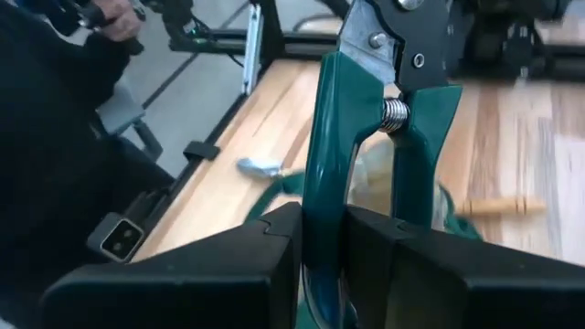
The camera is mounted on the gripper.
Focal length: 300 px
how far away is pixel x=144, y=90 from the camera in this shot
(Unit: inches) About 85.0 inches
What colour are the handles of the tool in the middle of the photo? Dark green
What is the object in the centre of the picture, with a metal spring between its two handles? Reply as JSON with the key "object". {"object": "pruning shears"}
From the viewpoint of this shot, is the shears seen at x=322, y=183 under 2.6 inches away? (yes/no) No
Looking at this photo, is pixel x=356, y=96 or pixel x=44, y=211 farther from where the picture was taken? Pixel x=44, y=211
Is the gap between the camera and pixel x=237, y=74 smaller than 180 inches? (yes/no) Yes
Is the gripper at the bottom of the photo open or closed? The gripper is closed on an object.
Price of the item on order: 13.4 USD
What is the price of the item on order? 13.4 USD
